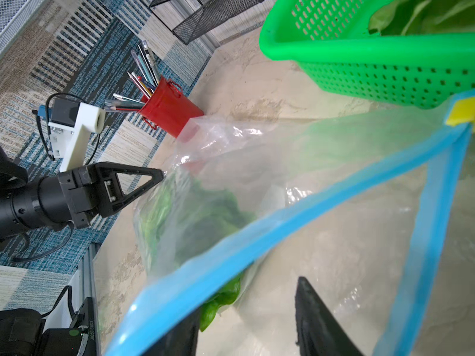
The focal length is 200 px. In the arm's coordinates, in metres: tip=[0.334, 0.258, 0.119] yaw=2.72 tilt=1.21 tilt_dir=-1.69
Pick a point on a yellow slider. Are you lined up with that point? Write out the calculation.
Yellow slider: pixel (466, 111)
Where the gripper would land, going straight down: (330, 309)
Error right in the image ≈ 0.115 m
Error up in the image ≈ 0.075 m
Image right, in the arm's axes = (cos(yaw), sin(yaw)) = (cos(2.72), sin(2.72)) = (-0.912, 0.409)
Image up, in the arm's axes = (-sin(yaw), cos(yaw)) = (-0.409, -0.912)
Move = error right * image right + error up * image up = 0.115 * (-0.912, 0.409) + 0.075 * (-0.409, -0.912) = (-0.136, -0.021) m
Goal = tip + move = (0.334, 0.258) + (-0.136, -0.021) = (0.198, 0.237) m
Distance to move = sqrt((-0.136)^2 + (-0.021)^2) = 0.138 m
Lined up (within 0.02 m)? 0.138 >= 0.02, so no
